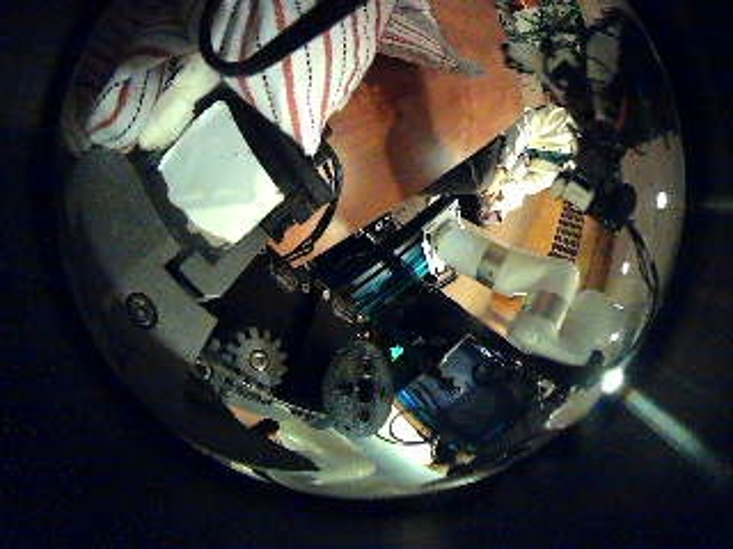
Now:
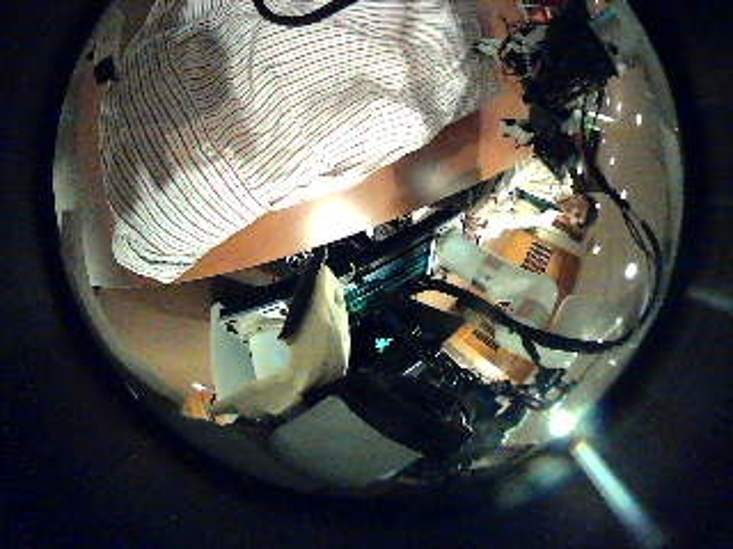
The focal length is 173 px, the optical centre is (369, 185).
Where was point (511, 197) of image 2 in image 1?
[523, 160]
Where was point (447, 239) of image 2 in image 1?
[442, 235]
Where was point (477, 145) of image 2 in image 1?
[431, 128]
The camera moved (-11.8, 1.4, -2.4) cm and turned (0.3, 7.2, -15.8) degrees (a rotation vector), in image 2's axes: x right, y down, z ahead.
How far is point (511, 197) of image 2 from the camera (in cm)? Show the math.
Same point in image 1: (523, 160)
Lens distortion: too large to triangulate
Estimated depth ≈ 86.0 cm
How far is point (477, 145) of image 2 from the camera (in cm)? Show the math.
Same point in image 1: (431, 128)
Lens distortion: too large to triangulate
Estimated depth ≈ 28.7 cm
